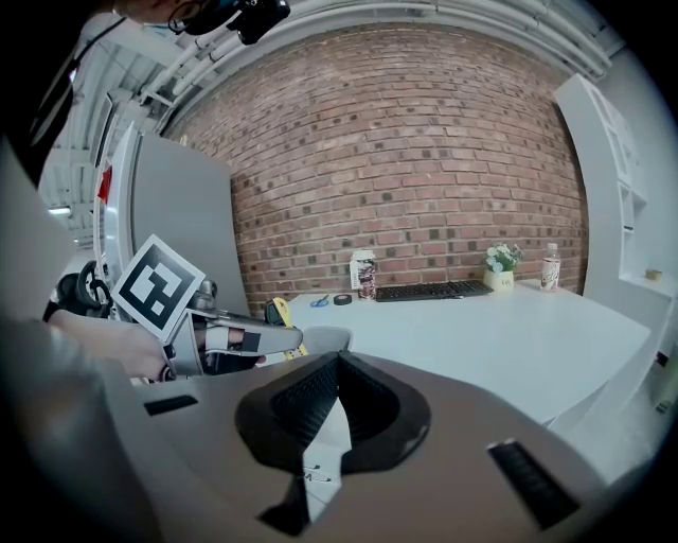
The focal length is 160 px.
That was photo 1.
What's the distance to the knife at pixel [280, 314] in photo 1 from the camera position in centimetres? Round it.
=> I'd estimate 18 cm.
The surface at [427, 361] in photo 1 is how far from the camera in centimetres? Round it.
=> The surface at [427, 361] in photo 1 sits about 26 cm away.
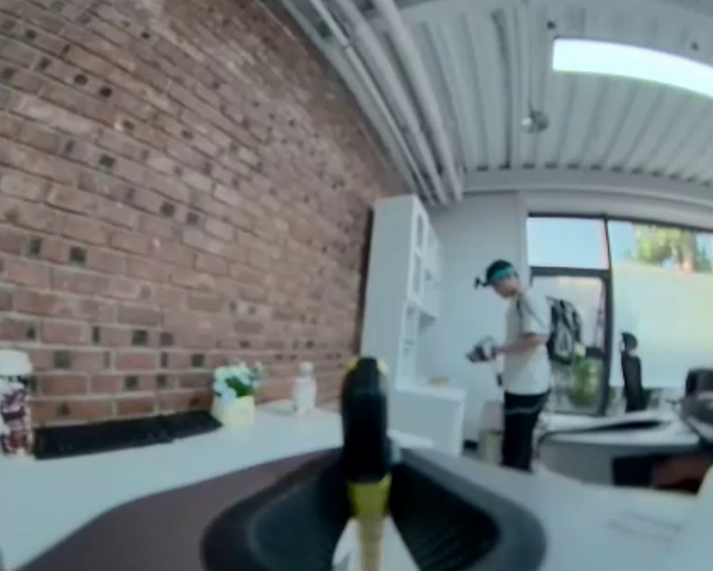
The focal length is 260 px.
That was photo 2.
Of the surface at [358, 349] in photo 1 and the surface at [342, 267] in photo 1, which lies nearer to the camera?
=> I'd say the surface at [358, 349] in photo 1.
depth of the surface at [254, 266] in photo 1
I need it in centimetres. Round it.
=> Estimated at 82 cm.
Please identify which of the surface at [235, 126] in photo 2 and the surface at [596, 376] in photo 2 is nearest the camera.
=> I'd say the surface at [235, 126] in photo 2.
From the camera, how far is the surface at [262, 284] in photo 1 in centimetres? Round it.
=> Depth: 84 cm.
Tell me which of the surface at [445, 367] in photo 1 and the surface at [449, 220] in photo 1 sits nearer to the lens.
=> The surface at [445, 367] in photo 1 is in front.
